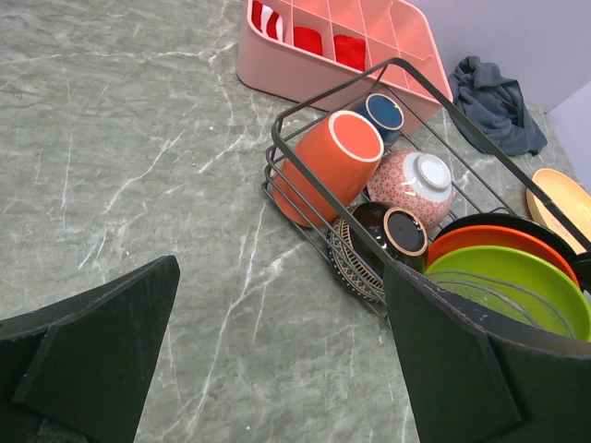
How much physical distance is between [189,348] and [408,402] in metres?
0.227

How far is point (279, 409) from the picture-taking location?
31.4cm

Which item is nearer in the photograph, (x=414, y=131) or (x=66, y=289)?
(x=66, y=289)

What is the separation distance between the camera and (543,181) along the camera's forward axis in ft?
2.114

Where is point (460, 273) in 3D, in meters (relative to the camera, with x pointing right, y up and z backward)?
(0.161, -0.048, -0.349)

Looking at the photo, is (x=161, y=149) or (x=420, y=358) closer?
(x=420, y=358)

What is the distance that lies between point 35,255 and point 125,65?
0.245 metres

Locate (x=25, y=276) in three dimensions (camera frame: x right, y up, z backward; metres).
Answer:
(-0.214, -0.042, -0.284)

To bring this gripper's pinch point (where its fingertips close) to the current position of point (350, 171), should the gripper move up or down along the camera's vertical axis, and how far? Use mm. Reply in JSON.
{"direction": "up", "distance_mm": 63}

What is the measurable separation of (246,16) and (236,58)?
8.6 cm

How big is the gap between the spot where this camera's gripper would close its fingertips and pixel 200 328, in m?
0.200

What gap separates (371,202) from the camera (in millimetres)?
378

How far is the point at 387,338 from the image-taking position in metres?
0.390

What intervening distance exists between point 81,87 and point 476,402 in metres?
0.444

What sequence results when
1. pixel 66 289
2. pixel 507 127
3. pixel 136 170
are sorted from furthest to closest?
pixel 507 127 → pixel 136 170 → pixel 66 289

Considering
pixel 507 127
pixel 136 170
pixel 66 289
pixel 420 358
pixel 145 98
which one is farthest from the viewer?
pixel 507 127

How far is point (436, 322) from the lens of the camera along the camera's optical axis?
0.313 feet

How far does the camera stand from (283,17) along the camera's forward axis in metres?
0.483

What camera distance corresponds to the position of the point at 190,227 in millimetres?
358

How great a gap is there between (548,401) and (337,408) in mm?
313

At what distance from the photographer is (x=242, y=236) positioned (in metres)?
0.376

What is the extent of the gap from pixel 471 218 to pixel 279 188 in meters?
0.203

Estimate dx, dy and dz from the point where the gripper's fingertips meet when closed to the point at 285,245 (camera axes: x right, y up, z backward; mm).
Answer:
(-3, -6, -243)

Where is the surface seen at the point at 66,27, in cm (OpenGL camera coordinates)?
(-26.1, 22.5, -40.8)

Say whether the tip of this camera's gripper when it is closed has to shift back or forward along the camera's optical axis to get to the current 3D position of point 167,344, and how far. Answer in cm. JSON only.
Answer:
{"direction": "forward", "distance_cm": 15.3}

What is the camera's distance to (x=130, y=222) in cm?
33.6

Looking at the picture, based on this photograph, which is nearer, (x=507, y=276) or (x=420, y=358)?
(x=420, y=358)
